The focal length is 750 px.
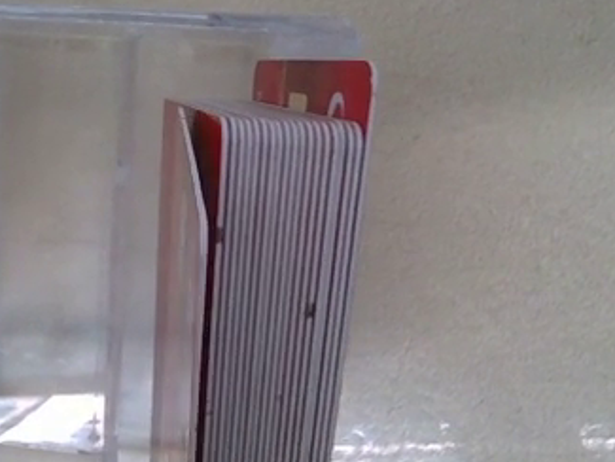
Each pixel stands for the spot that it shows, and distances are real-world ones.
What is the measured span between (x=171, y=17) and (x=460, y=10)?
6.2 cm

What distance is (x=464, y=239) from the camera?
17.3 cm

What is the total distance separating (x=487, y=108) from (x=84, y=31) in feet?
0.30

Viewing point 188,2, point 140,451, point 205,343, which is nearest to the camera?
point 205,343

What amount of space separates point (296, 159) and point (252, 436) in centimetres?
3.6

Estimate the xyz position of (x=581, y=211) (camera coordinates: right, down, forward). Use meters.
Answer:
(0.058, -0.004, 0.171)

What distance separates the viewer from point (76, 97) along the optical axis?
0.565 ft

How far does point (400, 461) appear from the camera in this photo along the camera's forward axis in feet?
0.60

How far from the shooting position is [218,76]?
0.17 m

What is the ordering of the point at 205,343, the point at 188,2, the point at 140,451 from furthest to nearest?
the point at 140,451 → the point at 188,2 → the point at 205,343

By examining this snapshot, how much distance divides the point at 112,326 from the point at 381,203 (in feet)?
0.24

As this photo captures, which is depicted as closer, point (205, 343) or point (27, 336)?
point (205, 343)

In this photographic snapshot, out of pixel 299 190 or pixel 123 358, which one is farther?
pixel 123 358

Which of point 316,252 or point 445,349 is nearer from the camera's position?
point 316,252

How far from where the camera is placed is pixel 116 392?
0.19m

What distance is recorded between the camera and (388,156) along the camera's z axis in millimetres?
171

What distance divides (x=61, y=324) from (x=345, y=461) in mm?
80

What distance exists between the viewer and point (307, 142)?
3.68 inches

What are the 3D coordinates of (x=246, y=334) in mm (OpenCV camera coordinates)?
(-8, 13, 93)

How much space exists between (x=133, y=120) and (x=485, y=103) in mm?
78

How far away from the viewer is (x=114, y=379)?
0.18m

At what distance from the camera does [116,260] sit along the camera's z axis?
0.18m

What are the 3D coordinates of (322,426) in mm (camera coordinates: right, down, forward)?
(2, 26, 100)
